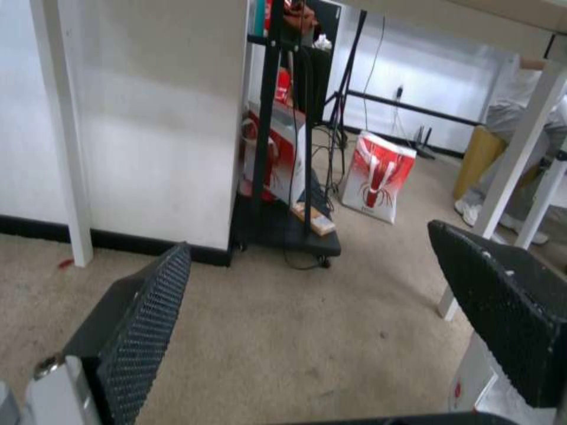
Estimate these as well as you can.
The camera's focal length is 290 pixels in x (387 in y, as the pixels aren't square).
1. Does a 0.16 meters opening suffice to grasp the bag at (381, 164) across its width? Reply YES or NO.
NO
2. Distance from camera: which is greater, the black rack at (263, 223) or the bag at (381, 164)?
bag
